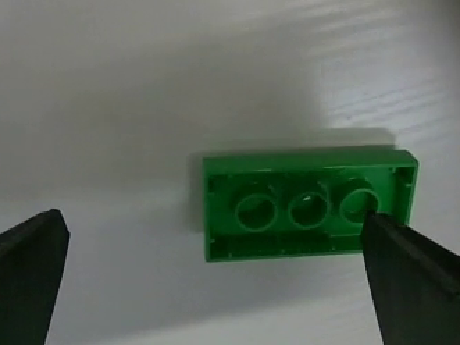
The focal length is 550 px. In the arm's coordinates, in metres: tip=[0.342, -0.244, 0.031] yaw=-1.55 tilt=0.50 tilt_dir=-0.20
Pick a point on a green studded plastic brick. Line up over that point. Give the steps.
Green studded plastic brick: pixel (292, 203)
Going straight down, the gripper lands at: (208, 199)
Gap right in the picture ~ 0.026 m
Gap up in the picture ~ -0.002 m
Picture right, in the arm's axes = (cos(yaw), sin(yaw)) = (cos(-1.55), sin(-1.55)) = (0.021, -1.000)
Picture up, in the arm's axes = (-sin(yaw), cos(yaw)) = (1.000, 0.021)
Move = gap right * picture right + gap up * picture up = 0.026 * (0.021, -1.000) + (-0.002) * (1.000, 0.021) = (-0.001, -0.026) m
New position = tip + move = (0.342, -0.244) + (-0.001, -0.026) = (0.341, -0.270) m
Length of the move = sqrt((-0.001)**2 + (-0.026)**2) = 0.026 m
Lined up before the move (within 0.02 m)? 0.026 >= 0.02, so no
